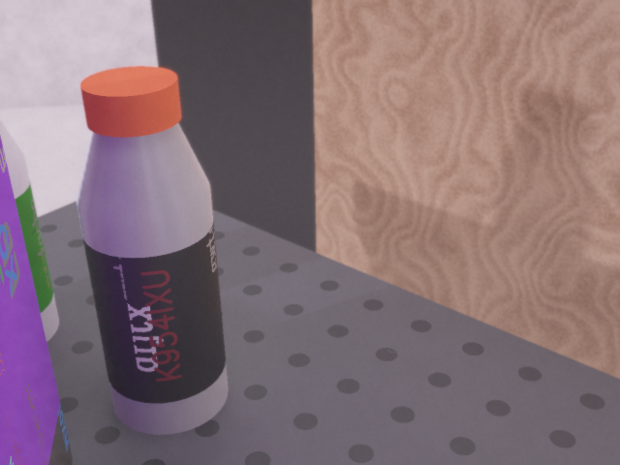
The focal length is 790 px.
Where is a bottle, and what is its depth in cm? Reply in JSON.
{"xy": [151, 253], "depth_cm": 25.3}
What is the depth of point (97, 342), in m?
0.340
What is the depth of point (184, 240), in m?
0.257
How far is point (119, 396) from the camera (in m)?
0.289
